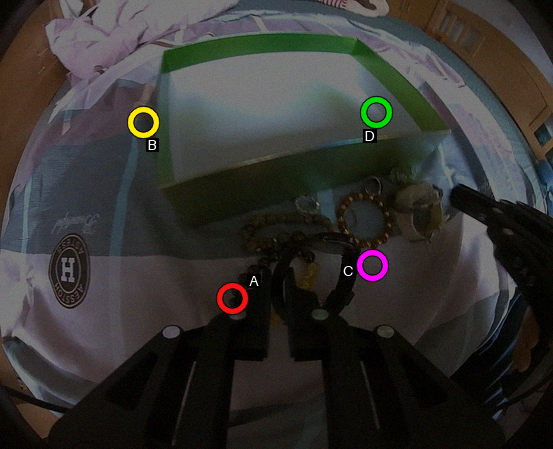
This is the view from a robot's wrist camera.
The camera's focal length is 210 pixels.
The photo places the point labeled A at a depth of 0.152 m.
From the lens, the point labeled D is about 0.248 m away.
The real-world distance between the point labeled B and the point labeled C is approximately 0.285 m.
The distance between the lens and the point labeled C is 0.174 m.
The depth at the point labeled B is 0.193 m.
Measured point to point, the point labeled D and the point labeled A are 0.290 m apart.
